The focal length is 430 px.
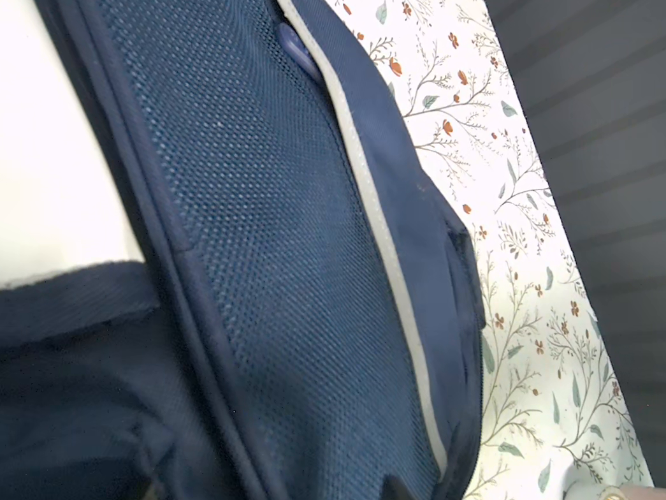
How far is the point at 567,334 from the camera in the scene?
478 millimetres

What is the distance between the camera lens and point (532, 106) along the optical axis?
1.969ft

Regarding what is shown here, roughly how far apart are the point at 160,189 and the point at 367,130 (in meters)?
0.112

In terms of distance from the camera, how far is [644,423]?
0.574m

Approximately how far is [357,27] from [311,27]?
8.29 inches

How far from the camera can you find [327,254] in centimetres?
13.9

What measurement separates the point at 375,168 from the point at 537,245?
0.356 m

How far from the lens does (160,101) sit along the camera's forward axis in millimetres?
105

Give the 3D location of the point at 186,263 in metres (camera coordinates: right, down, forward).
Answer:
(-0.034, 0.003, 0.096)

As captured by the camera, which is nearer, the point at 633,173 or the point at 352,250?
the point at 352,250

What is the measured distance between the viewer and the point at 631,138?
21.10 inches

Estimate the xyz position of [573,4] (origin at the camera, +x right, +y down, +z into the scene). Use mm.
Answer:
(272, -266, 552)

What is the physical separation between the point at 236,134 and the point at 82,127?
4.3 centimetres

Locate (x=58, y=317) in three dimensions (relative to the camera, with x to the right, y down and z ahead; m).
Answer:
(-0.053, 0.012, 0.075)

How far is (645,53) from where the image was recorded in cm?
51.5

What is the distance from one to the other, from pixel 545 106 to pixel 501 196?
0.663 ft

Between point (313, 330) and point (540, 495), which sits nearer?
point (313, 330)

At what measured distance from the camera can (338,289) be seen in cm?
13.7

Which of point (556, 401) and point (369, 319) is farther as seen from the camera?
point (556, 401)

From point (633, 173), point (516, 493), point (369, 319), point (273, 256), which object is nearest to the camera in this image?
point (273, 256)

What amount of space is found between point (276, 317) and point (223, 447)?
32 millimetres

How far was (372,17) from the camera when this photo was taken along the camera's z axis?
38.8 centimetres

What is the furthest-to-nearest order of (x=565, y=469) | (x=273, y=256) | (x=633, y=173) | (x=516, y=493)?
(x=633, y=173) > (x=565, y=469) > (x=516, y=493) > (x=273, y=256)
